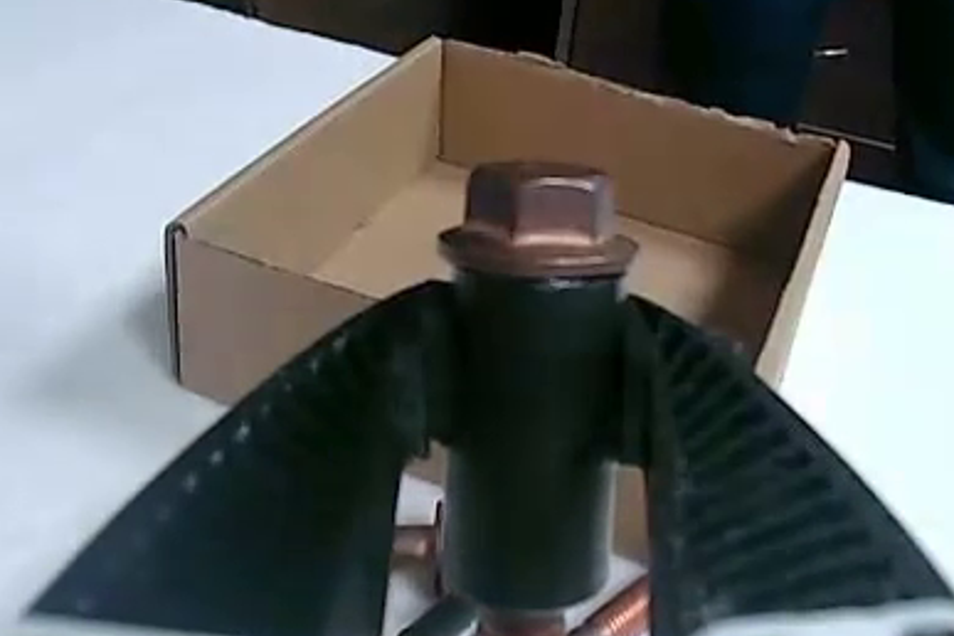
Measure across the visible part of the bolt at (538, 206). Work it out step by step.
Physical size: about 1.3 cm
Opposite edges: (538, 163), (538, 277)
Apparent size = 277 - 163 = 114 px
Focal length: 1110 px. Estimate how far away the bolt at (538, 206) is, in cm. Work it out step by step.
Distance = focal length * physical size / apparent size = 1110 * 1.3 / 114 = 12.7 cm
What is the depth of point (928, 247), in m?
0.428
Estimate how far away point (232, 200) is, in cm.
31.1
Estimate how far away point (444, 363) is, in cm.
12.8
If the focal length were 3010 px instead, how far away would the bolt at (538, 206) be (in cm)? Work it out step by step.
Distance = focal length * physical size / apparent size = 3010 * 1.3 / 114 = 34.3 cm
